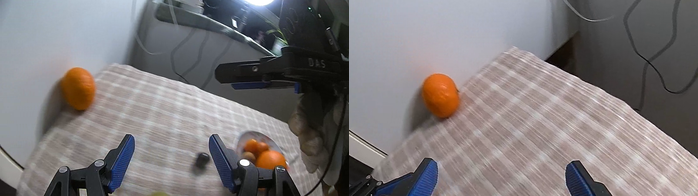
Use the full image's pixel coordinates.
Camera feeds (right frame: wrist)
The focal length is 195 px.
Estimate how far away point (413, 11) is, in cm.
24.9
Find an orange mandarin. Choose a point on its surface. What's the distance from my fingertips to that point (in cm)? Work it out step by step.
Where the fingertips would meet: pixel (501, 164), depth ≈ 12.9 cm
Orange mandarin: pixel (439, 95), depth ≈ 29.2 cm
Ahead = object depth - fingertip depth = 29.2 - 12.9 = 16.3 cm
Right of the fingertips ≈ -9.4 cm
Down from the fingertips ≈ -6.1 cm
Total distance = √(ahead² + right² + down²) = √(16.3² + (-9.4)² + (-6.1)²) = 19.8 cm
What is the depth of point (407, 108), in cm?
33.4
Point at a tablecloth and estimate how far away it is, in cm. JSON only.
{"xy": [530, 132], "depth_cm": 26.2}
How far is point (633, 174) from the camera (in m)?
0.182
